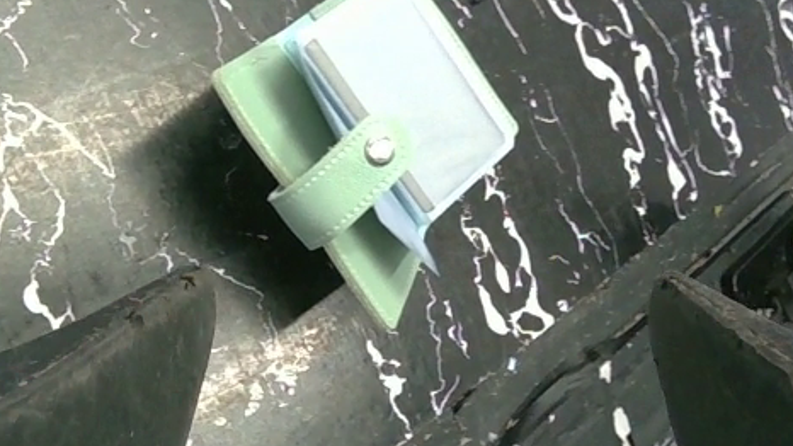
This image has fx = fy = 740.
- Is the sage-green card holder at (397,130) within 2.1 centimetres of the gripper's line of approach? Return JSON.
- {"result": false}
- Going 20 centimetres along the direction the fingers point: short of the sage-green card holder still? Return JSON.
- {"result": false}
